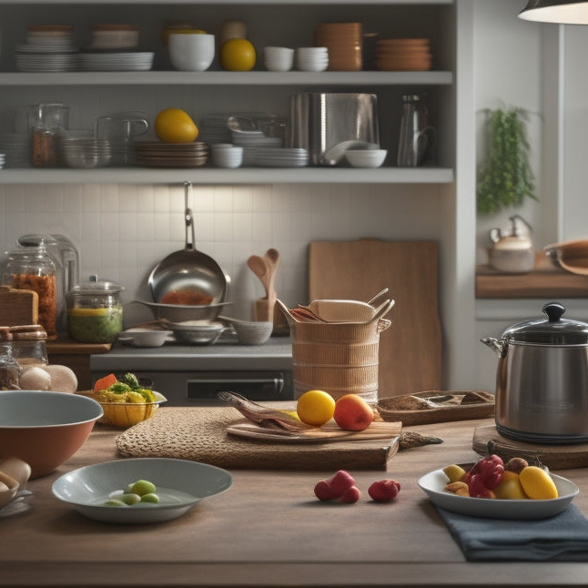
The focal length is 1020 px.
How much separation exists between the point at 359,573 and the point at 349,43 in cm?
281

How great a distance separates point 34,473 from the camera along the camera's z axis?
1808mm

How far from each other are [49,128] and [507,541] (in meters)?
3.02

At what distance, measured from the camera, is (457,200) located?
384 cm

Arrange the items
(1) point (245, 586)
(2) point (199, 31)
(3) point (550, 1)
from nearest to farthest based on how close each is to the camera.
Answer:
(1) point (245, 586) → (3) point (550, 1) → (2) point (199, 31)

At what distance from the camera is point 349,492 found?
5.60 feet

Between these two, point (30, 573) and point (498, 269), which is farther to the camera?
point (498, 269)

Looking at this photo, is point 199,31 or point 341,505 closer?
point 341,505

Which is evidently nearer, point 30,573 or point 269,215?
point 30,573

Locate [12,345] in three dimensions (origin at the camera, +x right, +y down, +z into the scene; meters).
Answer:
(-0.65, 0.12, 2.34)

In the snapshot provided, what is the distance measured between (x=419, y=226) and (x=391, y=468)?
242cm

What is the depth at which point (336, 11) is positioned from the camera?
4.08m

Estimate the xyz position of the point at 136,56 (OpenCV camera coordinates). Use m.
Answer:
(-0.59, -0.89, 3.80)

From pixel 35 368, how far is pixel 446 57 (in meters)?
2.36

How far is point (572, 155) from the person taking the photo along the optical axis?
3.99 meters

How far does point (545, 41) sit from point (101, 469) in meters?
2.79

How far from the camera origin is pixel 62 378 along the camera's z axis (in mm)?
2318

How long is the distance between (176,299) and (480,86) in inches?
56.7

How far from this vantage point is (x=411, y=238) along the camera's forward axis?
4.25 metres

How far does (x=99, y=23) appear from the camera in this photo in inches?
159

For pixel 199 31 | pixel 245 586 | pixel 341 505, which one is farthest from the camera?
pixel 199 31

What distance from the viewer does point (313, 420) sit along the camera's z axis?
79.9 inches

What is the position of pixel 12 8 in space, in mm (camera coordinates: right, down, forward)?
(-1132, -1147, 4075)
